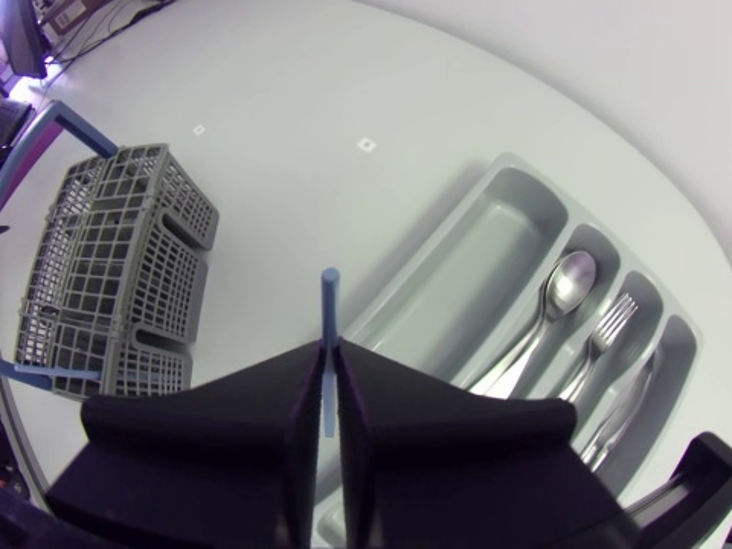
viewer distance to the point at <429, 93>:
38.6 centimeters
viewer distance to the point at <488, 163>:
34.6 centimeters
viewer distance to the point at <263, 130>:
38.7 centimeters
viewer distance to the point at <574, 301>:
27.6 centimeters
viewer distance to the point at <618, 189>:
32.5 centimeters
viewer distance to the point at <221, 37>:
48.4 centimeters
